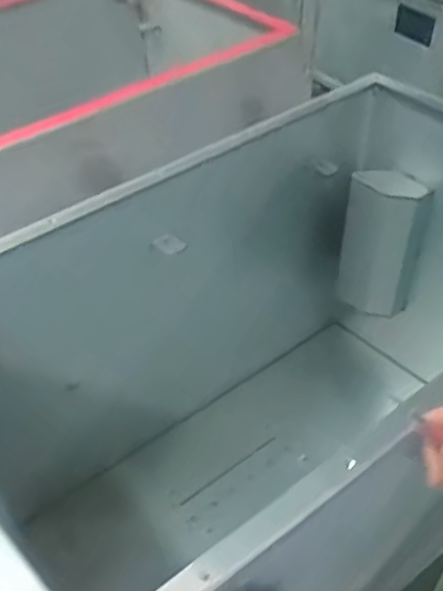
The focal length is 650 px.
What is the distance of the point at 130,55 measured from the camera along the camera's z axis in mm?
969

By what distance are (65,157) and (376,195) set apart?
0.983 feet

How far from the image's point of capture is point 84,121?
60.0 cm

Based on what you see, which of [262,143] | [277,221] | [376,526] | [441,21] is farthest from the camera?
[441,21]

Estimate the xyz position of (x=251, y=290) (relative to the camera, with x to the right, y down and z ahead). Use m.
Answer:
(0.033, 0.000, 0.729)

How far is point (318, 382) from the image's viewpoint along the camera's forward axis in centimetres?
76.8

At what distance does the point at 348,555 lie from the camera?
453 mm

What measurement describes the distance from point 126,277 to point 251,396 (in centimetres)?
23.1

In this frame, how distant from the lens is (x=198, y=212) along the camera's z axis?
63.0 centimetres

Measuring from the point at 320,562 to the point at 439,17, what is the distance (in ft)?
4.991

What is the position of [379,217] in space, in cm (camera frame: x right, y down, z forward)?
(16.2, -7.3, 69.2)

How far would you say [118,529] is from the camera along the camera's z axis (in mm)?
622

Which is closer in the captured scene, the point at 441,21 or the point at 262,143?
the point at 262,143

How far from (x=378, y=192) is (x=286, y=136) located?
125 millimetres

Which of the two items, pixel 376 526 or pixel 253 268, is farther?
pixel 253 268

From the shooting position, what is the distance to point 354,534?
17.42 inches

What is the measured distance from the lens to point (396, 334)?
77.4 centimetres

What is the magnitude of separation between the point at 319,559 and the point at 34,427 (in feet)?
1.048

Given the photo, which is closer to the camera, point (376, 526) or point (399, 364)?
point (376, 526)

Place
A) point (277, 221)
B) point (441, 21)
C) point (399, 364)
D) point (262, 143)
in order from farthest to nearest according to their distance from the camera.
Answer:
point (441, 21) > point (399, 364) > point (277, 221) > point (262, 143)

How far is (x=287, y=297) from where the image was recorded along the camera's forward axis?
75.2 cm

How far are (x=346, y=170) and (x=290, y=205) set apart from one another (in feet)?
0.223

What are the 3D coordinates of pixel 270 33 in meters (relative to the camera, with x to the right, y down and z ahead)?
(0.053, -0.265, 0.765)
